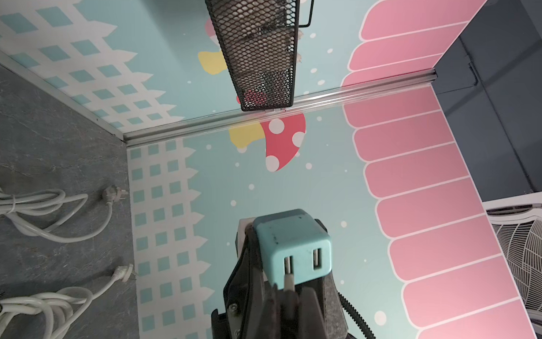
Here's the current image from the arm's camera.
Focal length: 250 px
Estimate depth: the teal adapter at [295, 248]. 14.1 cm.
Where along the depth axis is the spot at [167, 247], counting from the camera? 67.4 cm.
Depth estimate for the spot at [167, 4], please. 40.7 cm.
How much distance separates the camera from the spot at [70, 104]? 53.7 cm.
